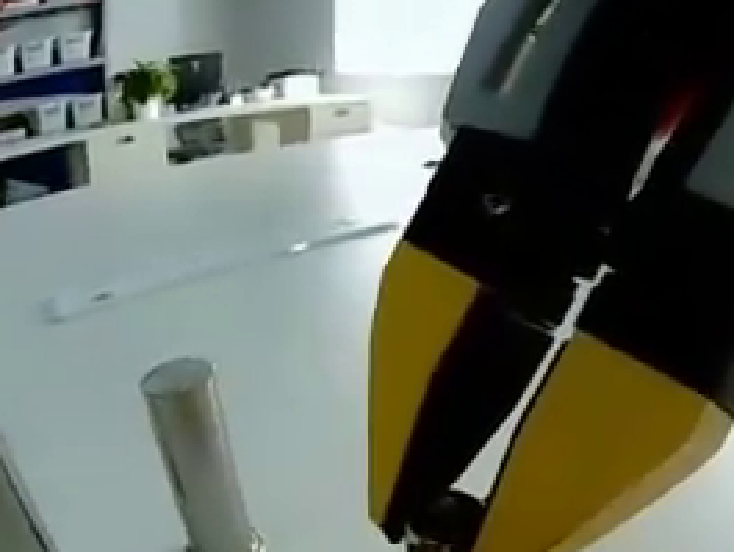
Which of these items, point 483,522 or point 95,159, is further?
point 95,159

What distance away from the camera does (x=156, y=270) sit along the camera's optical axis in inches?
16.85

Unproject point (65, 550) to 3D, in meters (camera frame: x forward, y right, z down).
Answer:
(0.162, -0.104, 0.087)

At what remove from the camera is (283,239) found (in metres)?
0.483

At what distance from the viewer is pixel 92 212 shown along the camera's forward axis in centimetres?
67.2

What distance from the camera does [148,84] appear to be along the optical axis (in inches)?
119.42

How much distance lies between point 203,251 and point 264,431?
27.3cm

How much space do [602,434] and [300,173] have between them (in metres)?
0.754

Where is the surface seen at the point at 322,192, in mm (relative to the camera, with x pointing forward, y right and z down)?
(660, -50, -94)

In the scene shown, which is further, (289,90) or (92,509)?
(289,90)

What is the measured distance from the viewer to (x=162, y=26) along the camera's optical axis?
485.8 cm

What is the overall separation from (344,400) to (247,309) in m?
0.125

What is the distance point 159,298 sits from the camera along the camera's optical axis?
1.225 feet

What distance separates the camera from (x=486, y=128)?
9.5 centimetres

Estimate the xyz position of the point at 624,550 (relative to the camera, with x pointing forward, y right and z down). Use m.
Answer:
(0.153, 0.079, 0.083)

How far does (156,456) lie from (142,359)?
9.1cm

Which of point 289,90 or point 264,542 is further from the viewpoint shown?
point 289,90

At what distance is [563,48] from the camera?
0.283 feet

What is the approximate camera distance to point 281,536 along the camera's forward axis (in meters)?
0.171

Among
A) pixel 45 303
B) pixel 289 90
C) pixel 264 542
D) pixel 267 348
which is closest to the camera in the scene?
pixel 264 542

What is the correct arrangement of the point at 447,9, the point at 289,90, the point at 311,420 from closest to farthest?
the point at 311,420
the point at 447,9
the point at 289,90

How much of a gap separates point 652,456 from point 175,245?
18.74 inches

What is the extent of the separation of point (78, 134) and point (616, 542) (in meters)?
3.007
